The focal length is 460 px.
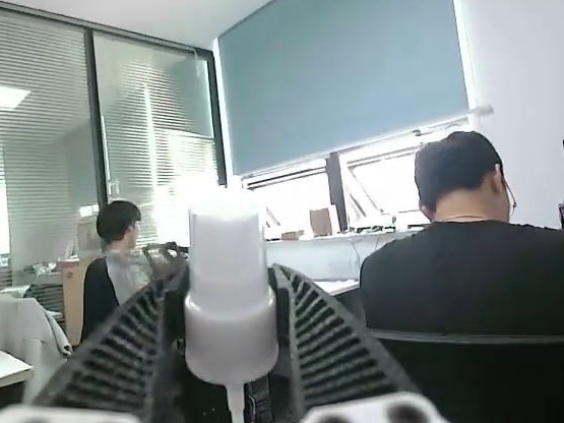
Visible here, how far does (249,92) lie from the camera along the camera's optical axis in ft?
10.202

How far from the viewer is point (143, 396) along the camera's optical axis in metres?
0.084

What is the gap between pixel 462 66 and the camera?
2.207 meters

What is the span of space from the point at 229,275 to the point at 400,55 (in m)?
2.510

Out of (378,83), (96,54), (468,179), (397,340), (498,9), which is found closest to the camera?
(397,340)

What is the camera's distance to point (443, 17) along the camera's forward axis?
7.389 feet

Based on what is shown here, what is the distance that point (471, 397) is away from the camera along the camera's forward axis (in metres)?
0.638

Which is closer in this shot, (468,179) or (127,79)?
(468,179)

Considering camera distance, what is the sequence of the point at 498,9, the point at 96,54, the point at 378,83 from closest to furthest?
1. the point at 498,9
2. the point at 378,83
3. the point at 96,54

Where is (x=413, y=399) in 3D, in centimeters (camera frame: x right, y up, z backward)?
(2.2, -3.2, -8.1)

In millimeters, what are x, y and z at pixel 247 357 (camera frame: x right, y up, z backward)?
(-9, -37, -117)

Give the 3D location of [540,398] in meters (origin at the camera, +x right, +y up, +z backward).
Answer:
(0.338, -0.244, -0.628)

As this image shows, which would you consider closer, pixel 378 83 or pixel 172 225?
pixel 378 83

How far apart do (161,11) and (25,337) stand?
2.161 m

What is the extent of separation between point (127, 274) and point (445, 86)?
5.718 feet

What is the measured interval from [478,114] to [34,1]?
8.460 feet

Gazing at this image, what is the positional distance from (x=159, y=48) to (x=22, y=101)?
1039 mm

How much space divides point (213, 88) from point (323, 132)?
115.6cm

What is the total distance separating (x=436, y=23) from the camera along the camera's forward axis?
2275 millimetres

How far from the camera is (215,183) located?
3.458 metres

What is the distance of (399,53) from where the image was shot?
2402 millimetres

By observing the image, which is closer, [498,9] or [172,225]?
[498,9]

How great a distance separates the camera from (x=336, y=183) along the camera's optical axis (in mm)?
2710
